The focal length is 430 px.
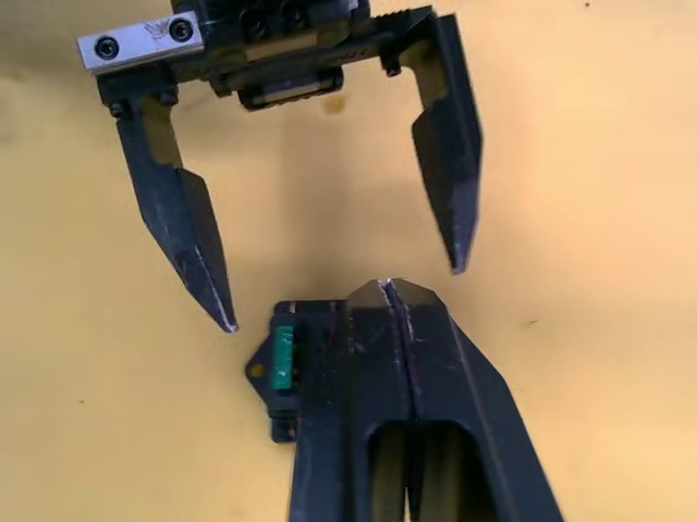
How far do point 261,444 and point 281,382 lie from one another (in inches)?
1.64

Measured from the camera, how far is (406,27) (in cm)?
12.8

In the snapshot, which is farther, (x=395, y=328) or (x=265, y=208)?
(x=265, y=208)

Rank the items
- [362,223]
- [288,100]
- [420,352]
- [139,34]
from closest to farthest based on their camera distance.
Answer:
[420,352] < [139,34] < [288,100] < [362,223]

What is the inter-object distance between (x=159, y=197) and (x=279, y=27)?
0.187ft

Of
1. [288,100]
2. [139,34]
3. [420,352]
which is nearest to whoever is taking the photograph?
[420,352]

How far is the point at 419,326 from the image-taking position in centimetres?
7.2

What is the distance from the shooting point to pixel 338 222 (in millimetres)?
186

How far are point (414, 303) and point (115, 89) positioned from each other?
0.104 m

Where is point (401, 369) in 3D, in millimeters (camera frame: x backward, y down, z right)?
(-64, 17, 8)

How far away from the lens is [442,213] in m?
0.131

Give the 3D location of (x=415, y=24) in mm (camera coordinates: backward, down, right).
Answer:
(-127, -70, 20)

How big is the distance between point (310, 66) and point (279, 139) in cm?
6.2

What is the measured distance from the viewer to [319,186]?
19.1 centimetres

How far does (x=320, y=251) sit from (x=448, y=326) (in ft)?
0.375

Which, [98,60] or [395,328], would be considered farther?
[98,60]

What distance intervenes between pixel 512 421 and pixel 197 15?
0.403 feet

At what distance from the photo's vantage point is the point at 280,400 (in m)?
0.141

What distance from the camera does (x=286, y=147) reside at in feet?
0.641

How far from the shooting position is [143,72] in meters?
0.121

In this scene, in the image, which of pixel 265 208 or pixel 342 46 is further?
pixel 265 208

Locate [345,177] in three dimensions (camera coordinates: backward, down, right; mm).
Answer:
(-192, -36, -1)

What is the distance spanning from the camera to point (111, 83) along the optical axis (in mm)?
119
